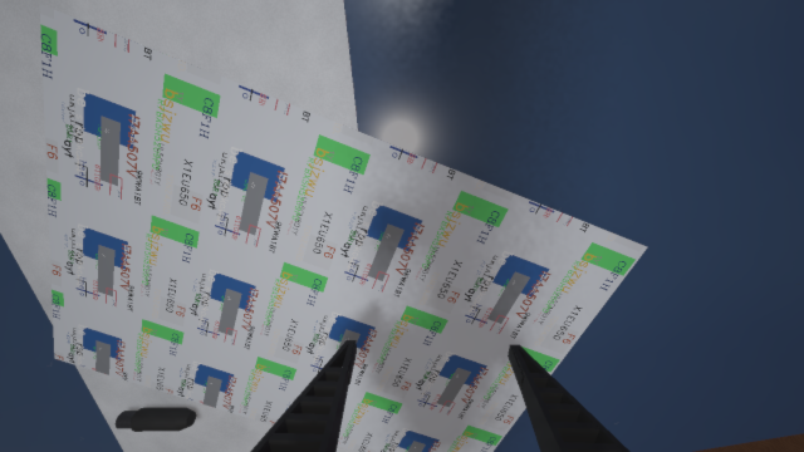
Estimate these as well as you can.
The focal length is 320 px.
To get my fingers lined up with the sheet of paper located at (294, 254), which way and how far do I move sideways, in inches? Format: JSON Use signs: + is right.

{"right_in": -2.8}

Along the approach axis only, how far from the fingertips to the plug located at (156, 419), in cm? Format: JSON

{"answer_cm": 4.9}

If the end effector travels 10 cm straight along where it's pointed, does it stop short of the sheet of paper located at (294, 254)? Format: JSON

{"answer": false}

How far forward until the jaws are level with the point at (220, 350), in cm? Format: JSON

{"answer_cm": 6.1}

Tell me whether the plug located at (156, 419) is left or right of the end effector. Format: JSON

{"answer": "left"}

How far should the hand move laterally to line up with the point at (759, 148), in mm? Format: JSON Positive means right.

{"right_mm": 148}

